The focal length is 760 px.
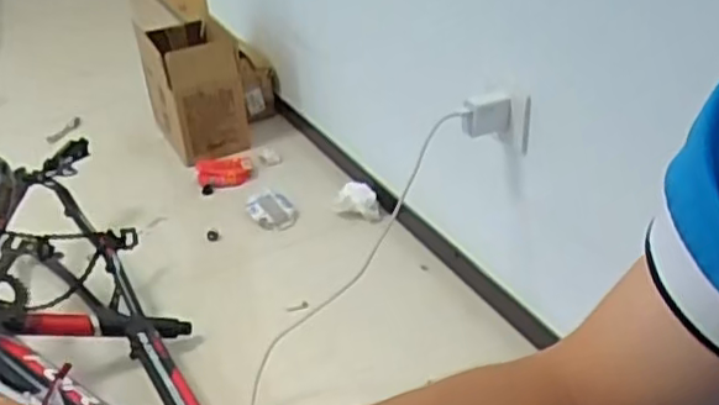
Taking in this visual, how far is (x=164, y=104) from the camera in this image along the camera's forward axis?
62.11 inches

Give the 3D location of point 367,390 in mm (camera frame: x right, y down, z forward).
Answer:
(12, 292, 1184)

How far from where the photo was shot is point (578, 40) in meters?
0.974

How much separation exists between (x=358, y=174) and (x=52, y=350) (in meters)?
0.643

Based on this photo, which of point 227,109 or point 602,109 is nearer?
point 602,109

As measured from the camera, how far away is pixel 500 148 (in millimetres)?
1042

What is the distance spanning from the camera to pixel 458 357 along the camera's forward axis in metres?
1.243

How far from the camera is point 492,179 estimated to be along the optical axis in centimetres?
105.9

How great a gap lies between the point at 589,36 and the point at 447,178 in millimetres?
257

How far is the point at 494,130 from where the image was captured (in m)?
1.022

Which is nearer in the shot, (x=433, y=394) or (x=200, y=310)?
(x=433, y=394)

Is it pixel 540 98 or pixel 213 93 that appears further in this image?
pixel 213 93

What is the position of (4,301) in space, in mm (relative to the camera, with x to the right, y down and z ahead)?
(-477, 133, 1025)

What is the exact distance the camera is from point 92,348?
3.627ft

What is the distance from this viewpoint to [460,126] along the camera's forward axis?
0.998 m

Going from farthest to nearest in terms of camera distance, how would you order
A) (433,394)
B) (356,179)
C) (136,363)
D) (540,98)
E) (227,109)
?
1. (227,109)
2. (356,179)
3. (136,363)
4. (540,98)
5. (433,394)

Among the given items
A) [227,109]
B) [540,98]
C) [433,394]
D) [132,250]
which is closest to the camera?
[433,394]

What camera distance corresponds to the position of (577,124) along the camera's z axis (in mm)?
1035

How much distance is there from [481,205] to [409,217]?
4.09 inches

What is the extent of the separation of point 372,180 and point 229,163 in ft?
0.986

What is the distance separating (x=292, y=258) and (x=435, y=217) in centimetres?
36.6

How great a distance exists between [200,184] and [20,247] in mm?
367

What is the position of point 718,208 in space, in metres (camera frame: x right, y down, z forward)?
(0.139, 0.002, 0.296)
